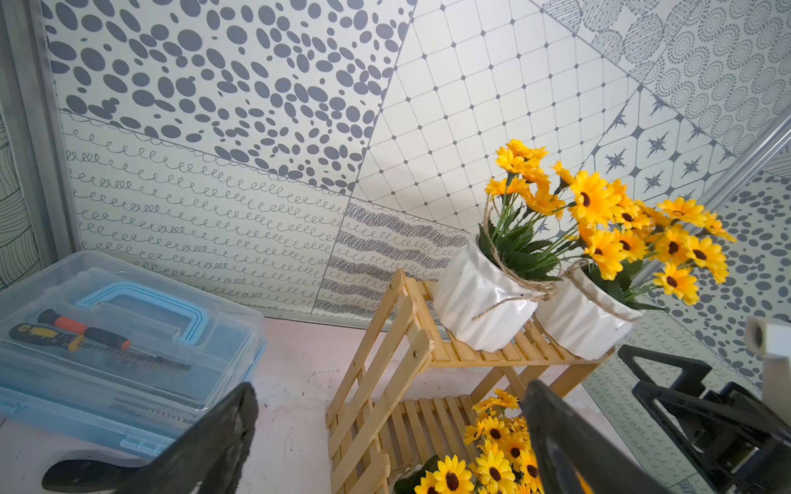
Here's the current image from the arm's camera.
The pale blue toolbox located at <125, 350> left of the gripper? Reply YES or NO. YES.
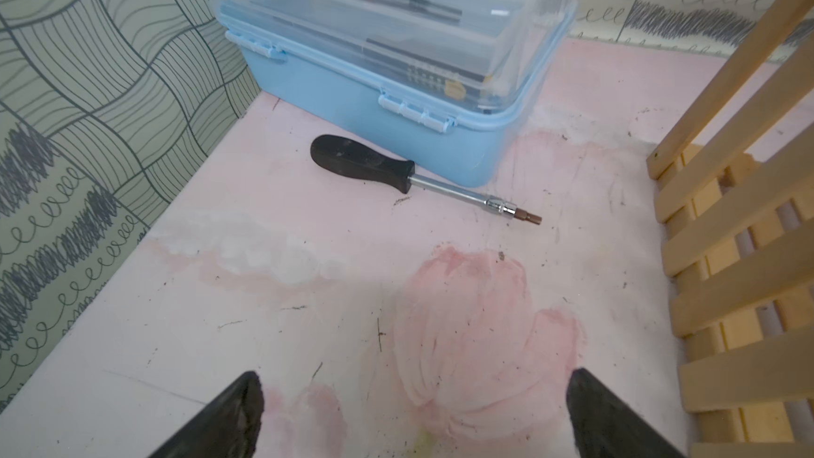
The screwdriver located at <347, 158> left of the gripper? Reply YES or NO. YES.
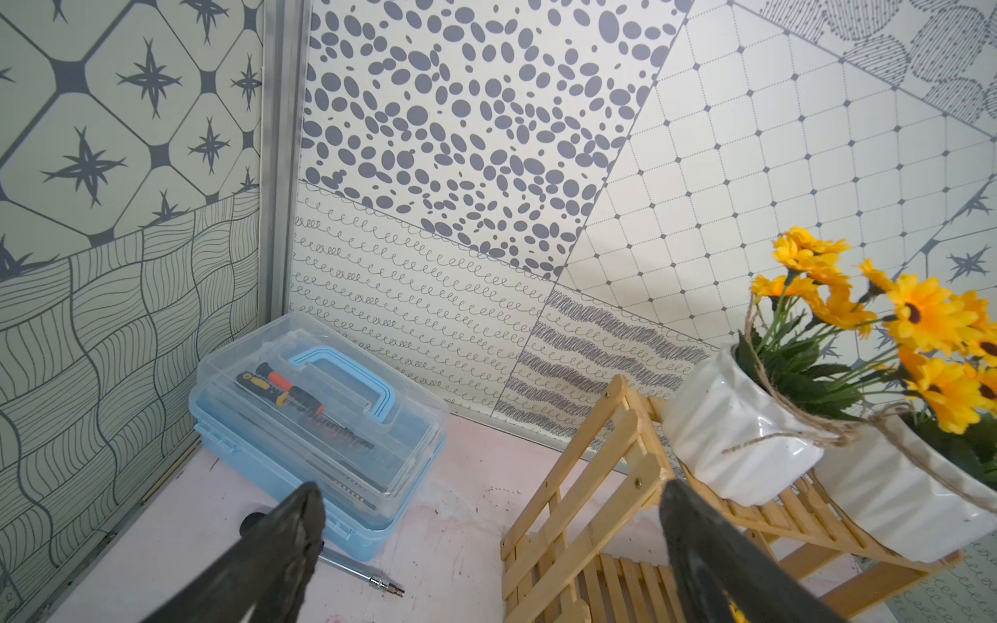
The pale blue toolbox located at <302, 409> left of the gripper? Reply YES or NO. YES.
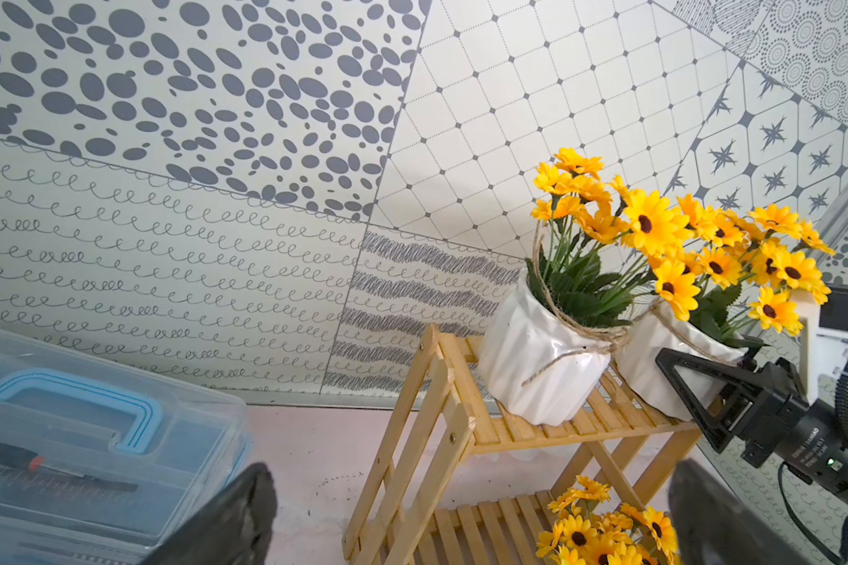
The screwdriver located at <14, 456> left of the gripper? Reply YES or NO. YES.
